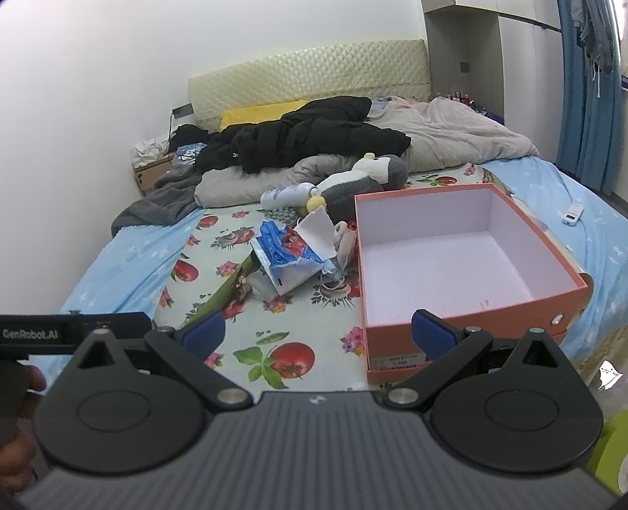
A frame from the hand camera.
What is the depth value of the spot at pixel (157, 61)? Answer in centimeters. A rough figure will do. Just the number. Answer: 174
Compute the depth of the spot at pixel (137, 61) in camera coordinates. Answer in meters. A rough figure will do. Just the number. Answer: 1.58
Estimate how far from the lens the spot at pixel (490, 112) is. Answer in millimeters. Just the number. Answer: 1815
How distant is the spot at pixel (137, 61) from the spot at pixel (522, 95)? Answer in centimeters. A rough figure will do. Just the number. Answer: 292
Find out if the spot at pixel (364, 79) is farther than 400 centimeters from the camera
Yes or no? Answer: no
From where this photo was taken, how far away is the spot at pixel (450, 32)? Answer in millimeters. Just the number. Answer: 1698
